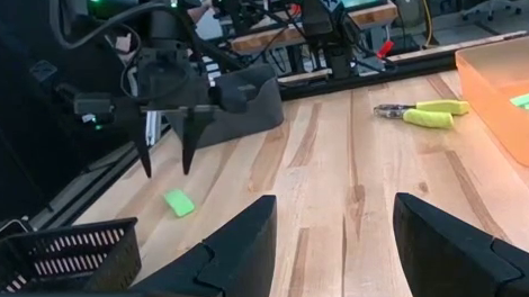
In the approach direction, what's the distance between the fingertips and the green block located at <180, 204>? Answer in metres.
Estimated 0.317 metres.

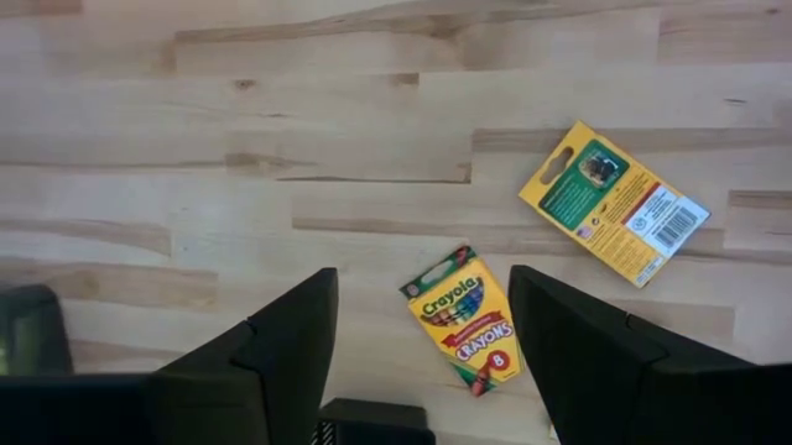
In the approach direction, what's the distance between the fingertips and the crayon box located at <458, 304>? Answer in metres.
Estimated 0.191 metres.

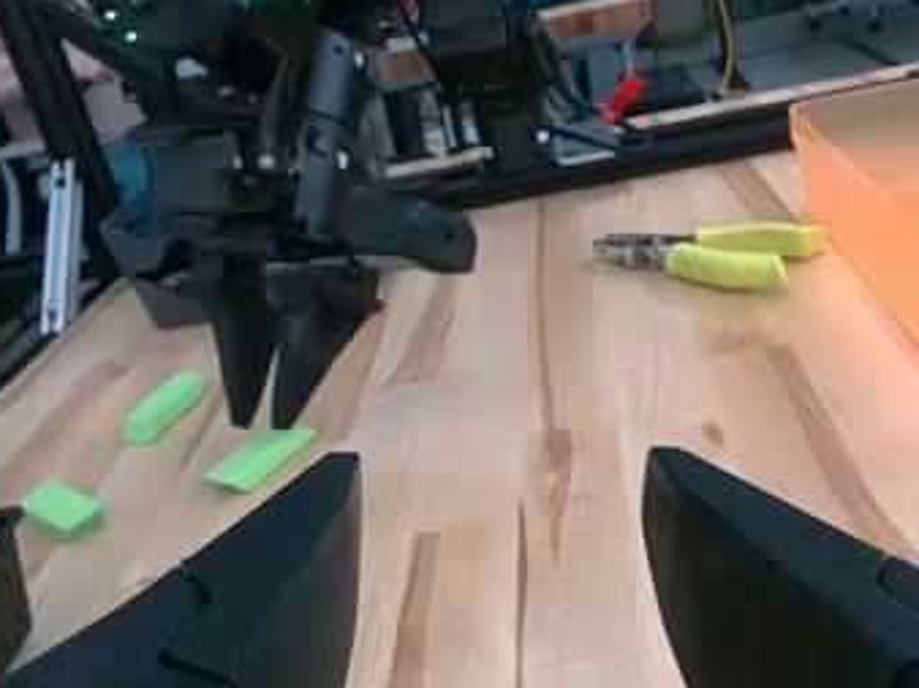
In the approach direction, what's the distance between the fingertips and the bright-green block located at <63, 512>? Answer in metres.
Estimated 0.277 metres.

